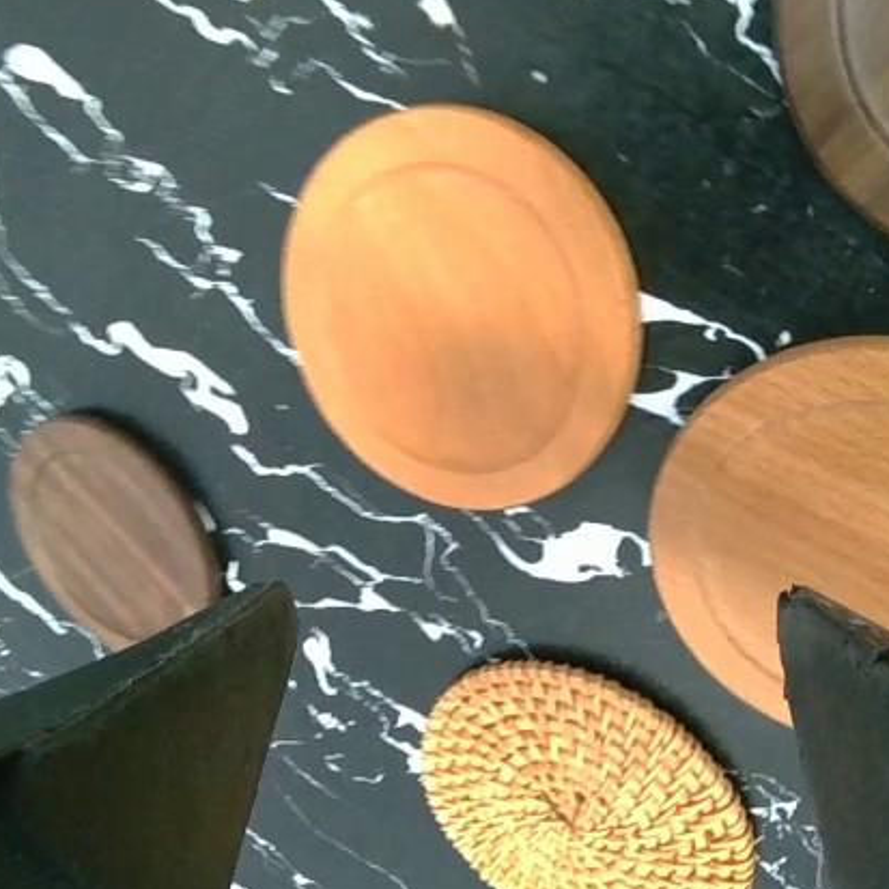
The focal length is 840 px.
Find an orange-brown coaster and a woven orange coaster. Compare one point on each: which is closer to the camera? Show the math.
Orange-brown coaster: at (459, 285), depth ~ 18.6 cm
Woven orange coaster: at (569, 791), depth ~ 23.0 cm
Comparison: 18.6 < 23.0
Closer: orange-brown coaster
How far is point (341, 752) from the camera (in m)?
0.276
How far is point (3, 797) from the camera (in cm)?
7.1
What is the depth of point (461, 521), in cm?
21.6
